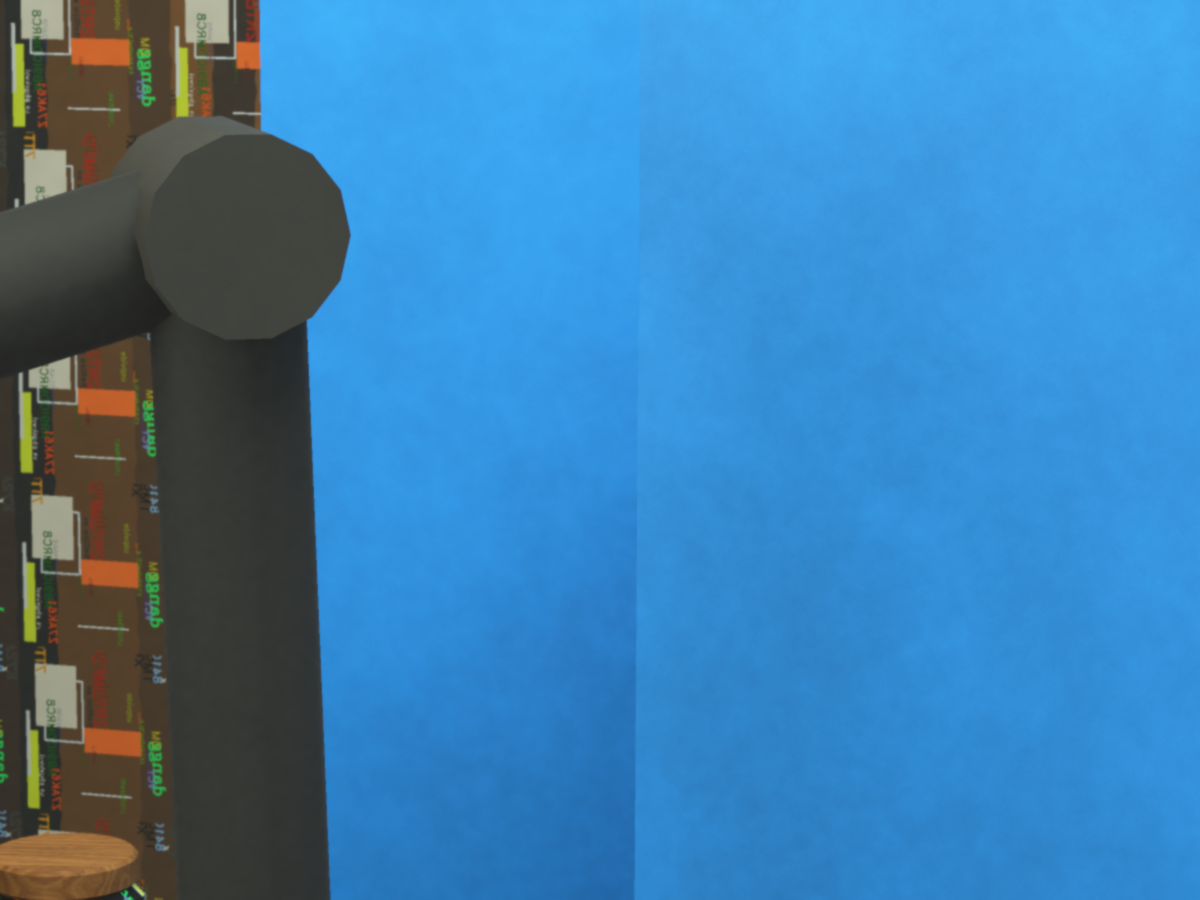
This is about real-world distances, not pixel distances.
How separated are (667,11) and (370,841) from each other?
1.950 feet

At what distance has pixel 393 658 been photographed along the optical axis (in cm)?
175.8

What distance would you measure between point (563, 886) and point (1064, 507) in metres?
0.56

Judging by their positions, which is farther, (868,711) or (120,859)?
(120,859)

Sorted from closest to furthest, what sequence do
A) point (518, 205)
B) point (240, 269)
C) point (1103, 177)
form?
point (240, 269), point (1103, 177), point (518, 205)

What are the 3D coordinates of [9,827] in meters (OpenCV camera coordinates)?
(-0.662, 0.423, 4.237)

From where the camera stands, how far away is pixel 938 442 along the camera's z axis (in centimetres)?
127.4

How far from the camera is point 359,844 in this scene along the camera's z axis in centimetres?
177.8

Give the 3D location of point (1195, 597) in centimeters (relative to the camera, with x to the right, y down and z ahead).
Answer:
(19.5, 4.8, 123.5)

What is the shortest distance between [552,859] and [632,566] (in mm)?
146

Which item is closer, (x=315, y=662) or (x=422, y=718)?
(x=315, y=662)

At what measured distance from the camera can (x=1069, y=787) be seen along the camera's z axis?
126.8cm

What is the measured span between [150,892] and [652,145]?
117.87 inches

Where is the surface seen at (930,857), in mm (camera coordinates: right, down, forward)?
(114, 140, 1299)

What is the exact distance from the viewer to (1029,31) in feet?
4.05

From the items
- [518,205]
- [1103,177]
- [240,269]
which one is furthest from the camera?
[518,205]

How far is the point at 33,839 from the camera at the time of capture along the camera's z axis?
1793mm

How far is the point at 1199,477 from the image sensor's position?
1228 millimetres

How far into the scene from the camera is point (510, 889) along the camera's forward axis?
69.39 inches

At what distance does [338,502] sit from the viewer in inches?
68.99

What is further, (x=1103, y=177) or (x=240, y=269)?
(x=1103, y=177)

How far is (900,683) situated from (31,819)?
3.04 meters

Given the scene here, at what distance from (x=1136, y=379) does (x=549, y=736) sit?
570 millimetres
